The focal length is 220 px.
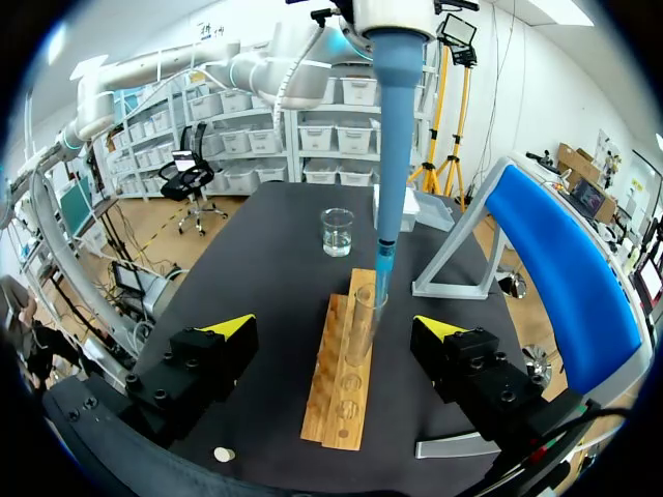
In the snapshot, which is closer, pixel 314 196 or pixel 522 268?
pixel 314 196

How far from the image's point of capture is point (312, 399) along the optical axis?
0.229 meters

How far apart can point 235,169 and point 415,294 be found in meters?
2.224

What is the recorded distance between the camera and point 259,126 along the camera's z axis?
70.22 inches

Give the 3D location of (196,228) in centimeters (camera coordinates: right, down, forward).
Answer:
(-135.4, -12.9, 181.3)

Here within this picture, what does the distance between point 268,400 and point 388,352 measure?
19.0 centimetres

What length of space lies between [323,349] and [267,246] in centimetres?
27.8

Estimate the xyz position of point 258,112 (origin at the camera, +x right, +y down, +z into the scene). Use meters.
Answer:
(-0.671, -1.121, 1.575)

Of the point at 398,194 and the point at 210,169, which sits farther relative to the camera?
the point at 210,169

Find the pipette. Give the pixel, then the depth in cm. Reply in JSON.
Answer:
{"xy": [392, 154], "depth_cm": 7.1}

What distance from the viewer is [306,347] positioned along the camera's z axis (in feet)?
0.993

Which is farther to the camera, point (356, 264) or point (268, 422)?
point (356, 264)

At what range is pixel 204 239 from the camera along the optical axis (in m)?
1.687

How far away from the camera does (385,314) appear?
349mm

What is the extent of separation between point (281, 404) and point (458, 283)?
391 mm

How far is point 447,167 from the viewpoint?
2.023 m

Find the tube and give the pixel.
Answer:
[363,321]

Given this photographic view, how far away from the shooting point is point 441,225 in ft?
1.665

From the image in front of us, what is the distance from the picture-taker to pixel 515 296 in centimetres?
120.2
